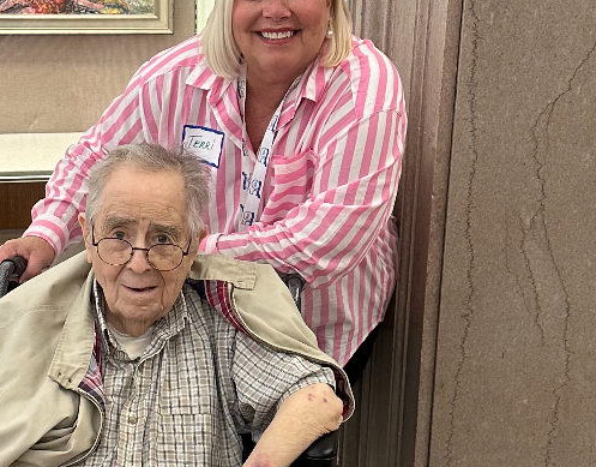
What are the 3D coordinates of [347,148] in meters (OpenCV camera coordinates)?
(0.09, -0.15, 2.20)

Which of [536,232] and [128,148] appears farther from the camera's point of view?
[536,232]

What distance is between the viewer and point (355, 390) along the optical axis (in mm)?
2691

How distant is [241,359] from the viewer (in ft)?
6.49

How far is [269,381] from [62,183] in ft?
2.33

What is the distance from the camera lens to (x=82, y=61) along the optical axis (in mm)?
3238

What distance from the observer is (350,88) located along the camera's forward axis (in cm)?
223

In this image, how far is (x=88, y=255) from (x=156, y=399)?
254 millimetres

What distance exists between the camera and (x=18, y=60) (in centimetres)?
318

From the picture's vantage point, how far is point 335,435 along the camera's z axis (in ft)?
6.62

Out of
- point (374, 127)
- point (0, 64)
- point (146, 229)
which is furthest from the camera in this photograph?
point (0, 64)

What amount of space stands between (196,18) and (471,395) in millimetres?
1315

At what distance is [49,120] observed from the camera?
3.25 meters

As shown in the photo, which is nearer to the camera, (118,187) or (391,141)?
(118,187)

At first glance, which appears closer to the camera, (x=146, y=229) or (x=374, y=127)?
(x=146, y=229)

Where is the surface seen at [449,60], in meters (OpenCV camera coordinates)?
(0.28, -0.32, 2.27)

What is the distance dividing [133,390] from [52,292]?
0.21 meters

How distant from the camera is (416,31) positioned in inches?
93.5

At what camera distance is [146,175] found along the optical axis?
6.16 feet

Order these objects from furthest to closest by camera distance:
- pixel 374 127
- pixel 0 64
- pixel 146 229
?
1. pixel 0 64
2. pixel 374 127
3. pixel 146 229

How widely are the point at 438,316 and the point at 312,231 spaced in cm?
40

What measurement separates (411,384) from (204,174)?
0.76 meters

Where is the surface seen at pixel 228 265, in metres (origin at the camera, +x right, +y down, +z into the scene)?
(-0.12, 0.05, 2.04)
